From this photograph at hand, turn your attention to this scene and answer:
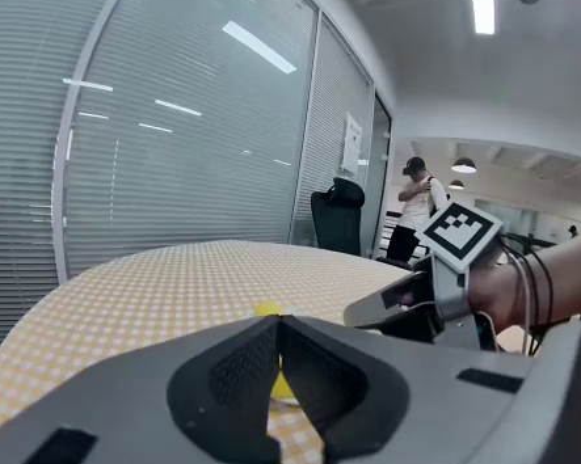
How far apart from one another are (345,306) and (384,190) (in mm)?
2661

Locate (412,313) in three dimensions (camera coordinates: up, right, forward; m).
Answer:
(-0.083, 0.123, 0.178)

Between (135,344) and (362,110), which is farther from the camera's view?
(362,110)

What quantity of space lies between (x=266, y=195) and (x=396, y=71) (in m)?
3.148

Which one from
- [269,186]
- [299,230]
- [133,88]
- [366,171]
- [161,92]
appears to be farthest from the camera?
[366,171]

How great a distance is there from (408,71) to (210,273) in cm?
374.0

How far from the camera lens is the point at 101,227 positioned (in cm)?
47.1

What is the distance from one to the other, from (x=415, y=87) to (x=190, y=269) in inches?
140.92

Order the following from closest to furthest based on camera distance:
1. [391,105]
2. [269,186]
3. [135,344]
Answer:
[135,344] < [269,186] < [391,105]

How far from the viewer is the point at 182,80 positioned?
541mm

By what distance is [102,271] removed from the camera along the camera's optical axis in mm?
313

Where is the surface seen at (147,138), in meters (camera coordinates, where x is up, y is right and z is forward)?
(0.309, -0.468, 0.517)

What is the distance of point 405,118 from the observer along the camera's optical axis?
7.988ft

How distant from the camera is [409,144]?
2.536m

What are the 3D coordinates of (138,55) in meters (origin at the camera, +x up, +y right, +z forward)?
(0.578, -0.485, 0.397)

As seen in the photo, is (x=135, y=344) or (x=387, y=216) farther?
(x=387, y=216)

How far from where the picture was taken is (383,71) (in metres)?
1.946

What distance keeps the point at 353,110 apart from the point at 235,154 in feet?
4.239

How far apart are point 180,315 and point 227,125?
0.745 m

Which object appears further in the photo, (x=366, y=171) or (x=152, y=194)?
(x=366, y=171)

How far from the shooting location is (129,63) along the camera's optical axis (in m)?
0.387

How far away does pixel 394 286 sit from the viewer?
0.640ft

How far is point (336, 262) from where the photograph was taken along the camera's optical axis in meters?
0.688
